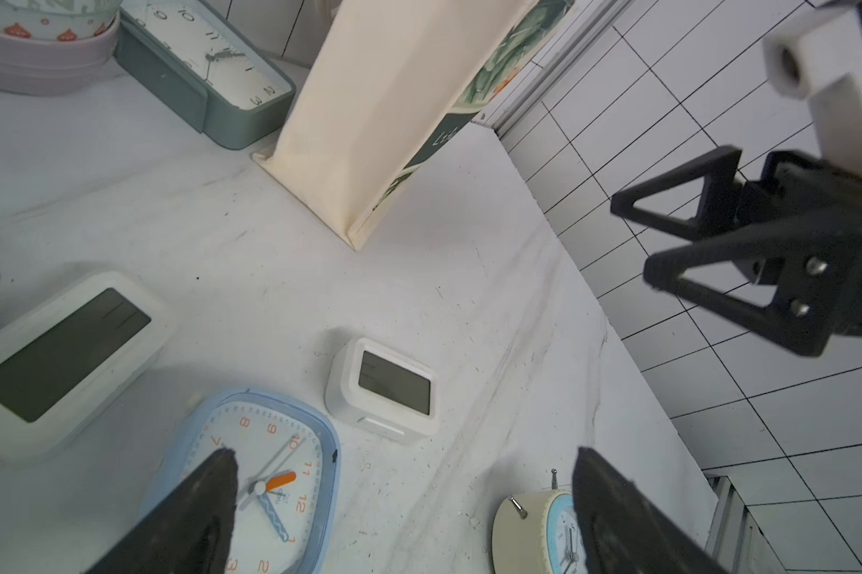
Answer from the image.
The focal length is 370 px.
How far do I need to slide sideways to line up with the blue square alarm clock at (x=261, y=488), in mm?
left 71
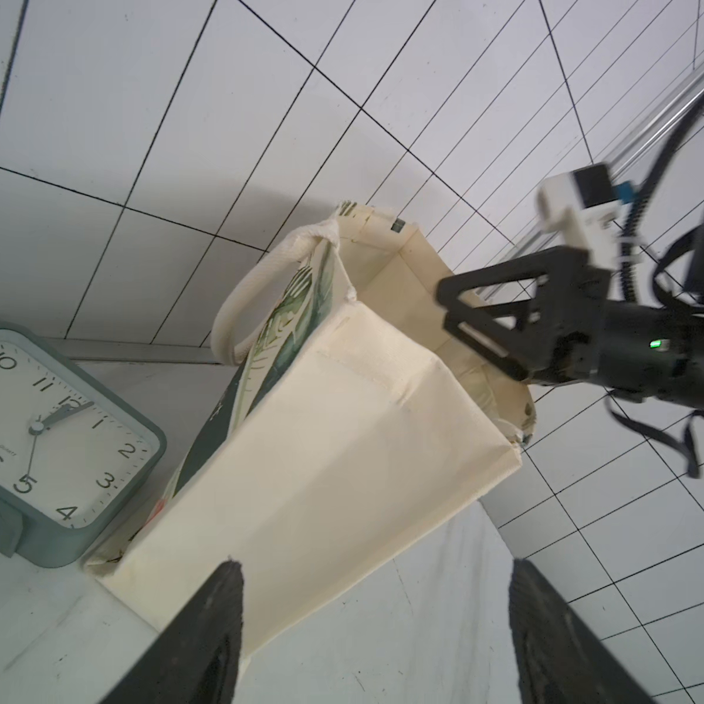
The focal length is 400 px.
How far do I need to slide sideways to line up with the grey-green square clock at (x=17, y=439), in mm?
left 223
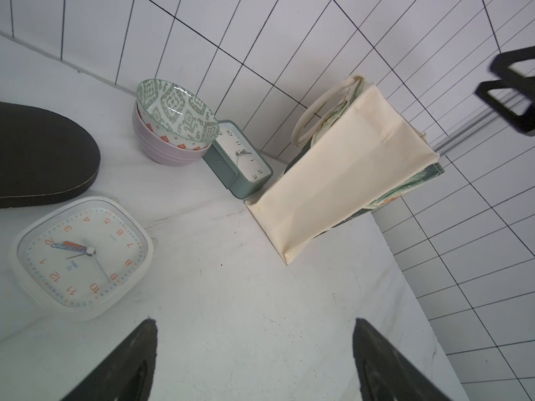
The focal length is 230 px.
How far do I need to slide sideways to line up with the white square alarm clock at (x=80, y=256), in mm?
left 149
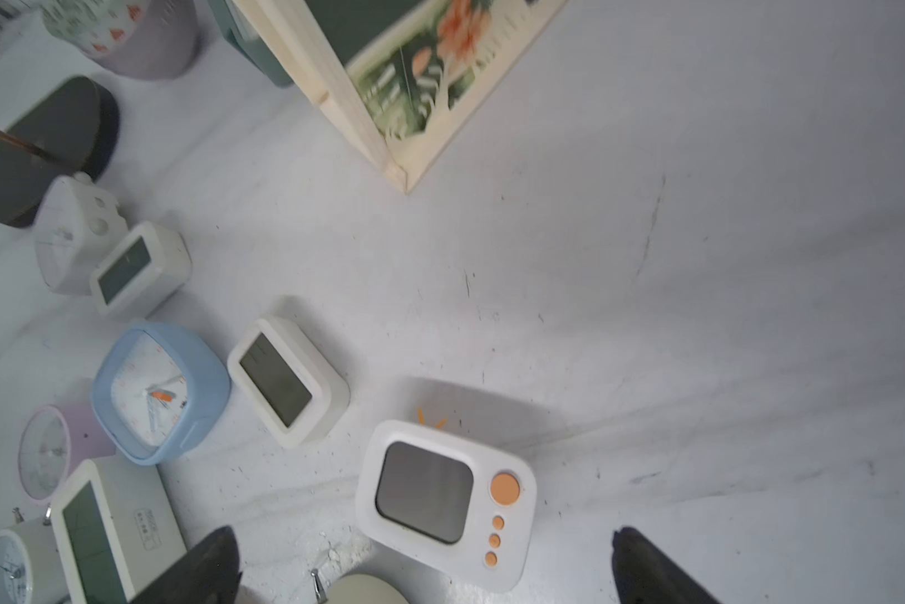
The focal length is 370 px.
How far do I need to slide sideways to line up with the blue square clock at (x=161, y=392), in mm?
left 209
